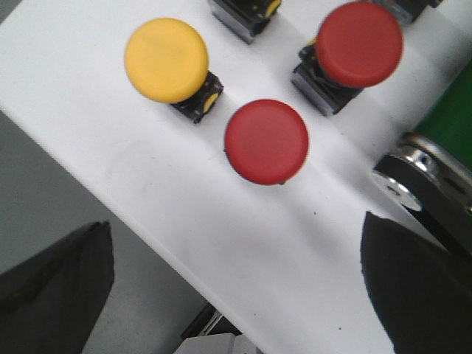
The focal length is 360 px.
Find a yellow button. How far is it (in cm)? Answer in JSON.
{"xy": [166, 55], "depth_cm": 16.1}
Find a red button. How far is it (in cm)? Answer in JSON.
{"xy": [266, 136], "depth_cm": 16.0}
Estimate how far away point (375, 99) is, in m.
0.232
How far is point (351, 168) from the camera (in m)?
0.231
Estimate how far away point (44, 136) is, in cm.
23.6
